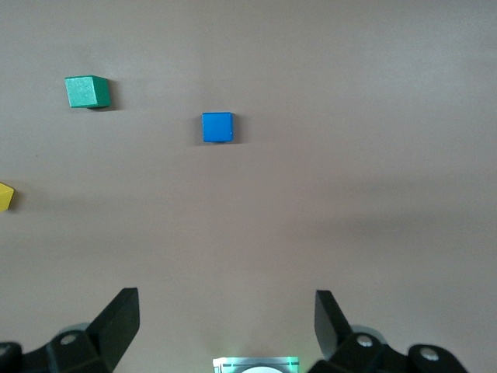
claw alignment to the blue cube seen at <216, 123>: 4 cm to the left, then 13 cm up
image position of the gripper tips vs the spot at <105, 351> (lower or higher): higher
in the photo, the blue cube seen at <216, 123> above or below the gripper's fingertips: above
